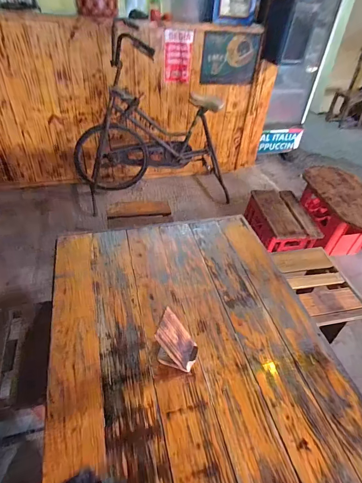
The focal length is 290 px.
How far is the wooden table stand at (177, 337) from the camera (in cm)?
67.7
